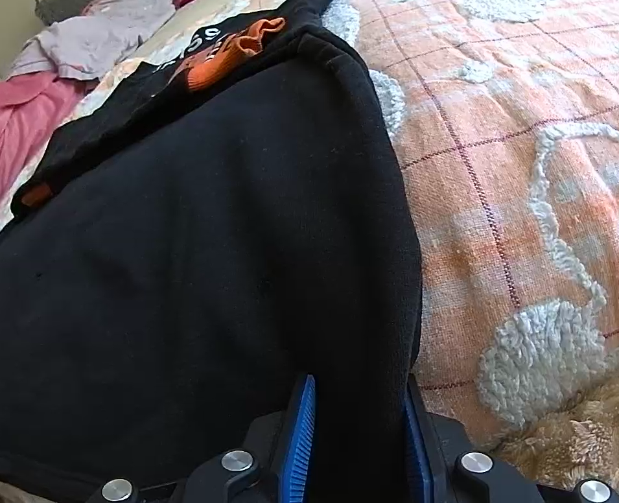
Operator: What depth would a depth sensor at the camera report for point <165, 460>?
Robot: 12.7 centimetres.
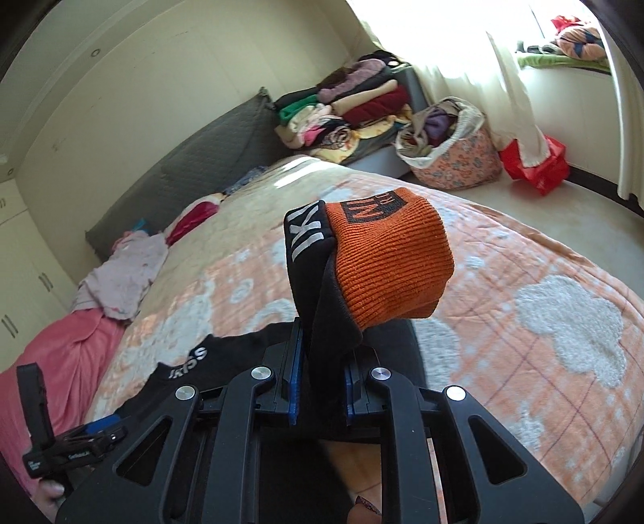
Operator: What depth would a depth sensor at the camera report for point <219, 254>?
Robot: 73.8 centimetres.
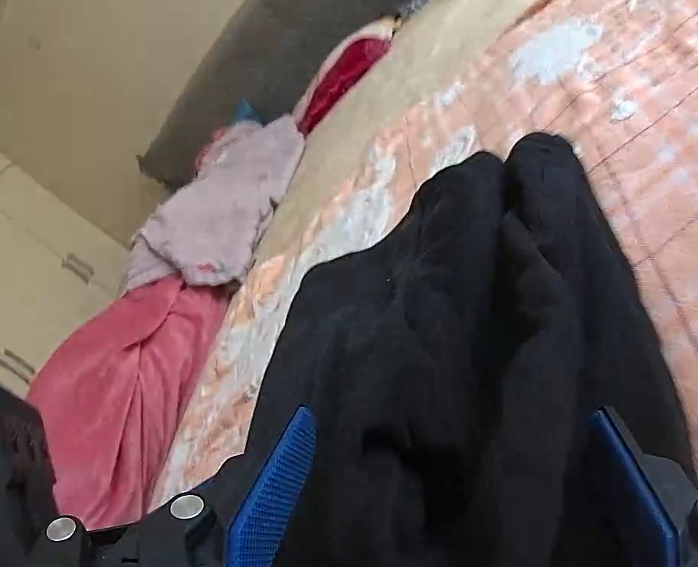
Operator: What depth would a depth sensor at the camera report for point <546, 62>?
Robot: 34.3 centimetres.
